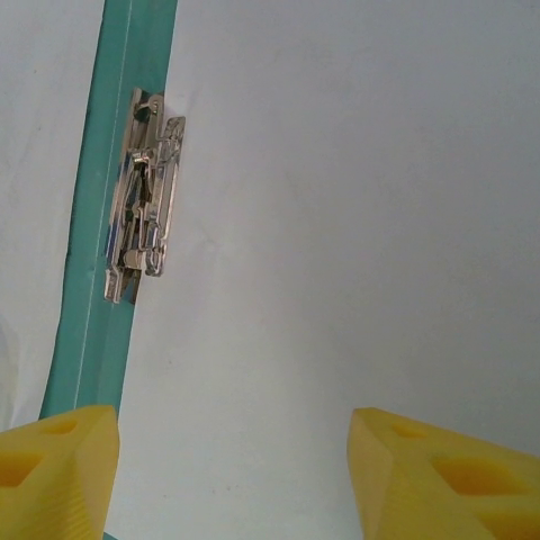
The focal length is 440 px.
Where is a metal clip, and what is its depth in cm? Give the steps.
Position in the image: (143, 199)
Edges: (130, 285), (158, 95)
Span in pixels = √((158 - 130)² + (285 - 95)²) = 192 px
Physical span ≈ 8.8 cm
Distance = focal length · physical span / span in pixels = 440 · 8.8 / 192 = 20.2 cm
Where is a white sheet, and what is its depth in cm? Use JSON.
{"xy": [380, 248], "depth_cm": 14.1}
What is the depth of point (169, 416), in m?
0.181
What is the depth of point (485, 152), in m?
0.127
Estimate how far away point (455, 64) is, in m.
0.134
